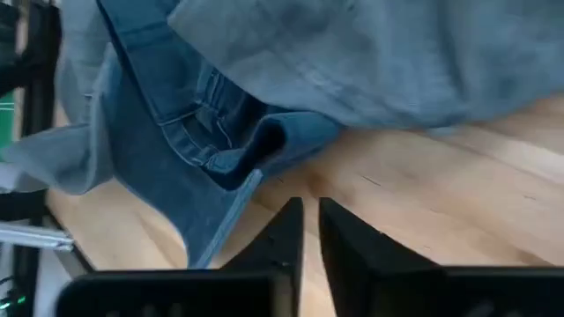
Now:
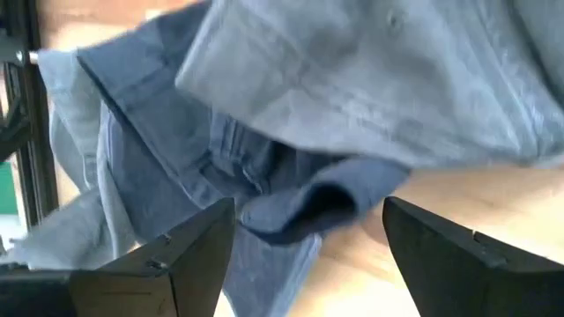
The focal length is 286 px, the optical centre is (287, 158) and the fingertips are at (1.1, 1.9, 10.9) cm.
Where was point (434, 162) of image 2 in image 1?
[362, 118]
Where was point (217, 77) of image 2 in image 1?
[201, 23]
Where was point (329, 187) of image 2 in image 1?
[274, 125]
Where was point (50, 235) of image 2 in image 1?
[40, 146]
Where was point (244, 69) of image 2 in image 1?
[224, 22]
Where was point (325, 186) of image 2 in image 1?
[271, 124]
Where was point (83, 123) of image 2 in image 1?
[88, 66]
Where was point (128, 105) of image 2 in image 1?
[129, 44]
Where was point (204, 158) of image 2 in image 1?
[188, 109]
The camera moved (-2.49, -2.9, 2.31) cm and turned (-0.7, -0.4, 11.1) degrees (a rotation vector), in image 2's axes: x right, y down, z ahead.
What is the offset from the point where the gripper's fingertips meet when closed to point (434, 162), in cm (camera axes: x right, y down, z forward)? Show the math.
Match in image 1: (362, 118)
Lens distortion: small
Without the rotation = (362, 118) rotated by (0.7, 0.4, -11.1) degrees = (355, 100)
Shift in x = 355 - 434 = -79 px
Pixels from centre = 355 - 287 = 68 px
Depth = (focal length * move right - pixels from centre * move ahead) / shift = (286 * (-2.49) - 68 * 2.31) / (-79) = (-712.14 - 157.08) / (-79) = -869.22 / (-79) = 11.0 cm
Right of the camera = (x - centre x) * depth / focal length = (434 - 287) * 11.0 / 286 = 5.7 cm
Down from the camera = (y - centre y) * depth / focal length = (162 - 158) * 11.0 / 286 = 0.2 cm
From the fingertips = (right, down, depth) - fingertips = (5.7, 0.2, 11.0) - (1.1, 1.9, 10.9) = (4.6, -1.7, 0.1) cm
If I closed now, would that point be between the fingertips? maybe
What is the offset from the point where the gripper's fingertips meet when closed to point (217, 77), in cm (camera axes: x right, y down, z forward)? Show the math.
Match in image 1: (201, 23)
Lens distortion: small
Without the rotation = (201, 23) rotated by (0.7, 0.4, -11.1) degrees = (178, 38)
Shift in x = 178 - 217 = -39 px
Pixels from centre = 178 - 287 = -109 px
Depth = (focal length * move right - pixels from centre * move ahead) / shift = (286 * (-2.49) - (-109) * 2.31) / (-39) = (-712.14 - (-251.79)) / (-39) = -460.35 / (-39) = 11.8 cm
Right of the camera = (x - centre x) * depth / focal length = (217 - 287) * 11.8 / 286 = -2.9 cm
Down from the camera = (y - centre y) * depth / focal length = (77 - 158) * 11.8 / 286 = -3.3 cm
From the fingertips = (right, down, depth) - fingertips = (-2.9, -3.3, 11.8) - (1.1, 1.9, 10.9) = (-4.0, -5.2, 0.9) cm
If I closed now, would that point be between the fingertips? no
